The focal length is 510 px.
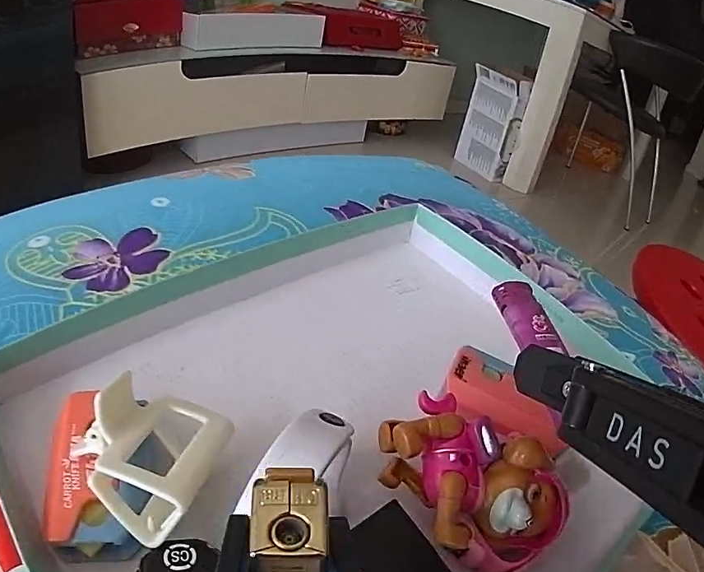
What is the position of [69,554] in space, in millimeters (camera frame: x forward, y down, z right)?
(143, 94, -102)

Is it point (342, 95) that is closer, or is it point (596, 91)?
point (342, 95)

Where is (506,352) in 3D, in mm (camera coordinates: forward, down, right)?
(286, 36, 91)

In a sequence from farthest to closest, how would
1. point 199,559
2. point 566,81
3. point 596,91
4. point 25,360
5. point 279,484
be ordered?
1. point 596,91
2. point 566,81
3. point 25,360
4. point 199,559
5. point 279,484

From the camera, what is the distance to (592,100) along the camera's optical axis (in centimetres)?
174.0

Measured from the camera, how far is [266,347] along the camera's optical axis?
253 millimetres

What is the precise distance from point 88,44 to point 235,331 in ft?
4.129

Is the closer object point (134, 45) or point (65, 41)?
point (65, 41)

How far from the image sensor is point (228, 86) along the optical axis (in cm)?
127.7

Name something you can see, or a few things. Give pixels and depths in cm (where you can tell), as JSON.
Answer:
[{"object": "cream hair clip", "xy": [156, 468]}, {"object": "pink toy pup", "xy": [487, 491], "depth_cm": 16.7}, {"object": "gold patterned lighter", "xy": [288, 559], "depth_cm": 9.4}, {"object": "orange packet", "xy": [71, 468], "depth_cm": 15.6}]

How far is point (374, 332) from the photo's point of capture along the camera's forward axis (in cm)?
27.6

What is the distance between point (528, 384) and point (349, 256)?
0.177 m

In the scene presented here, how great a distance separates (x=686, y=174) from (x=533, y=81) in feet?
8.536

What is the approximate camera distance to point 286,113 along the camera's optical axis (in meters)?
1.448

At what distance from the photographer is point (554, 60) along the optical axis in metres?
1.495

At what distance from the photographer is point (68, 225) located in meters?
0.308

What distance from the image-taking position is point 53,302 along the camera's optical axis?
25.2 centimetres

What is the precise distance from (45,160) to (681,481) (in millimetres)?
1281
